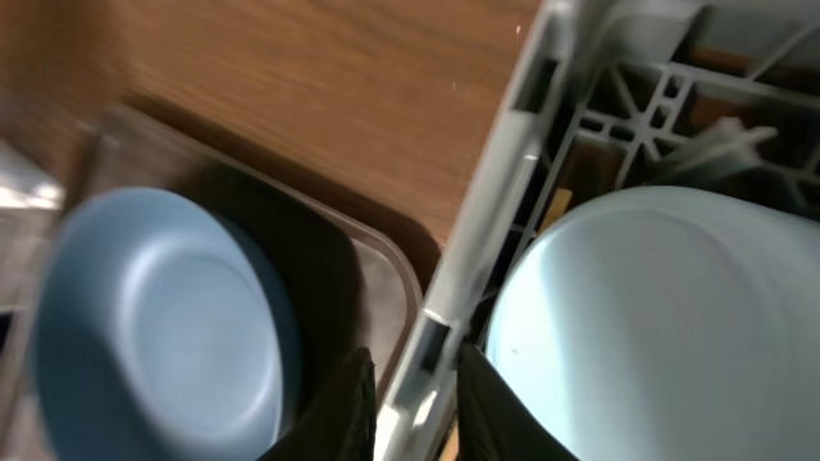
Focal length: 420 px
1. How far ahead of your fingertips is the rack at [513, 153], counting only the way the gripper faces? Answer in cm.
Roughly 4.5 cm.
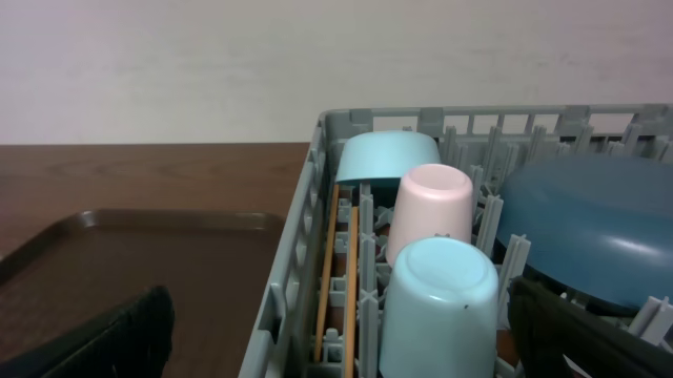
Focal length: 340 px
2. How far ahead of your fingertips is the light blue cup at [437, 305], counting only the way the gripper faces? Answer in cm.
Roughly 6.2 cm.
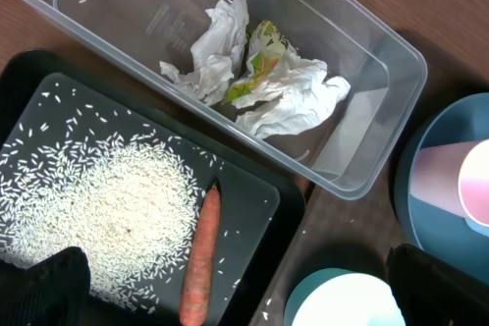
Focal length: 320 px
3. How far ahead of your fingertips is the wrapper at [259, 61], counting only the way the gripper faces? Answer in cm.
Roughly 19.4 cm.
